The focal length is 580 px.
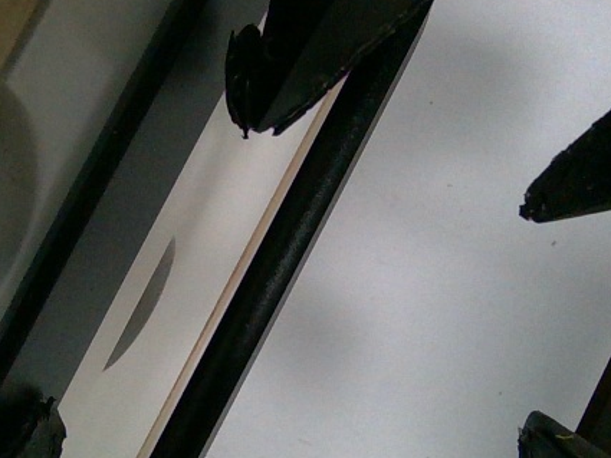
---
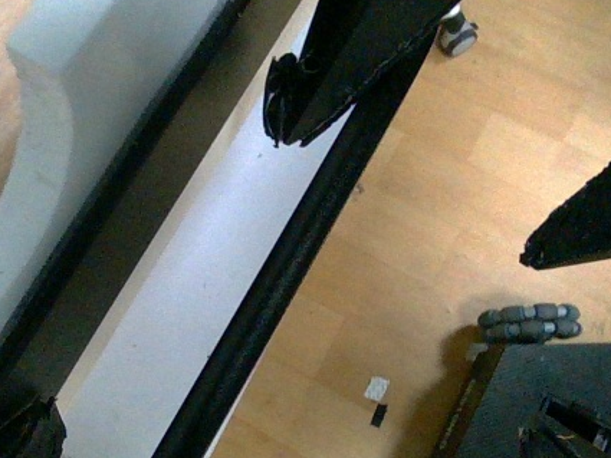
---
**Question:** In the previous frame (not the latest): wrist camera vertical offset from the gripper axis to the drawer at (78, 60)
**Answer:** Up: 6 centimeters.

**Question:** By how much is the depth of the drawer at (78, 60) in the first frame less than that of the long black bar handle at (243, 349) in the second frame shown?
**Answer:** 3 centimeters.

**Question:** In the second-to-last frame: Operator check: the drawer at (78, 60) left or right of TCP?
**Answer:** Left.

